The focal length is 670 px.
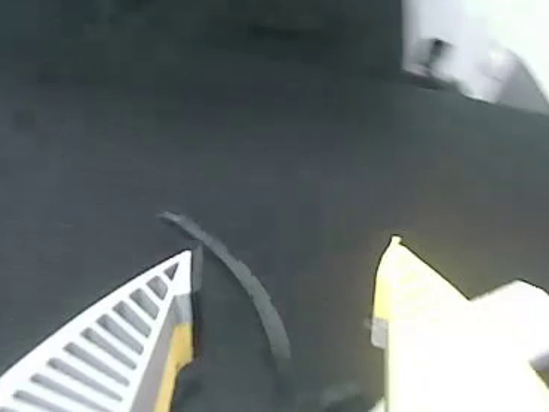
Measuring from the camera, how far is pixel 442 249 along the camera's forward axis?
0.367 m

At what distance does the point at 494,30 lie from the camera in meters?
1.211

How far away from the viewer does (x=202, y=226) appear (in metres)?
0.331

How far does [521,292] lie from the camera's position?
32.7 cm

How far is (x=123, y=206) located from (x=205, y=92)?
0.400 feet

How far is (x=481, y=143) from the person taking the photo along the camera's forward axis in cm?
46.1

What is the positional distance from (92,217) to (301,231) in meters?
0.105

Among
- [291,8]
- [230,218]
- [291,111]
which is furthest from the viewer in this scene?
[291,8]

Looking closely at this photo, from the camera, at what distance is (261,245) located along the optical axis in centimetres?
33.3

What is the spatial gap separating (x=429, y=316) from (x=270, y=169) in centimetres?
27.5

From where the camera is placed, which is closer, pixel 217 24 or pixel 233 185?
pixel 233 185

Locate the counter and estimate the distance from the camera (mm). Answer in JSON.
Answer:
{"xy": [0, 143], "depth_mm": 337}

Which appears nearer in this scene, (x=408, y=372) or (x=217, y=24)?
(x=408, y=372)

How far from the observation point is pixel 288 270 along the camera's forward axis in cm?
32.5

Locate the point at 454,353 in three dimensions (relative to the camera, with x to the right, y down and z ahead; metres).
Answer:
(0.025, 0.021, 0.099)

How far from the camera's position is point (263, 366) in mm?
282

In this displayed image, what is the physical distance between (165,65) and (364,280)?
19.6 centimetres

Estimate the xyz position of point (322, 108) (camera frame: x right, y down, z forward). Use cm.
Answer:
(3.2, -6.4, 44.2)
